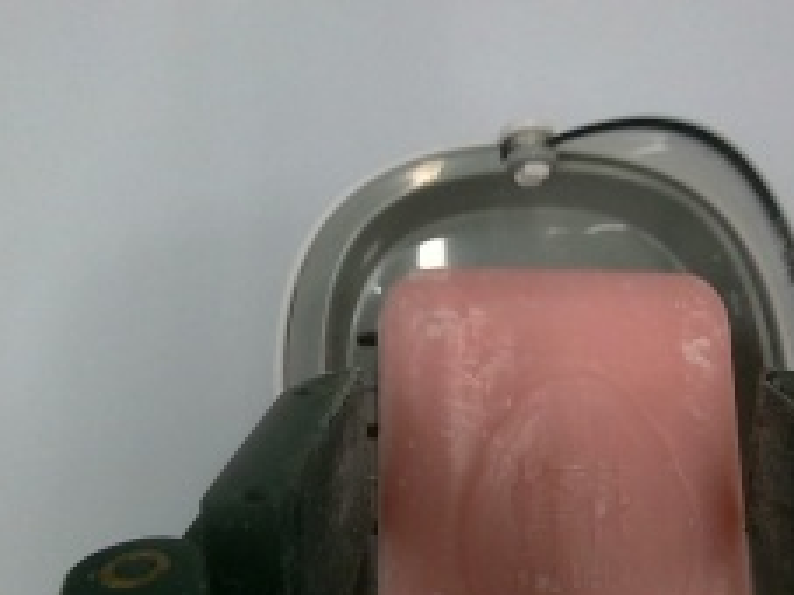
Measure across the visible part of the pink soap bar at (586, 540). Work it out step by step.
Real size ~ 4.4 cm
Edge pixels: (379, 540), (743, 540)
Size in pixels = 743 - 379 = 364 px
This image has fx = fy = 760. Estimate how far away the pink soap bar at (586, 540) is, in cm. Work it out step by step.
Depth = focal length * real size / size in pixels = 760 * 4.4 / 364 = 9.2 cm
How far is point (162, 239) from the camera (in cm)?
18.3
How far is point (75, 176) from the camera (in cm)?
18.8
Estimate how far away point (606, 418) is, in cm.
9.2
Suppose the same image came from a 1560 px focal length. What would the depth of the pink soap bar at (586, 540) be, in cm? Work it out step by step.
Depth = focal length * real size / size in pixels = 1560 * 4.4 / 364 = 18.9 cm
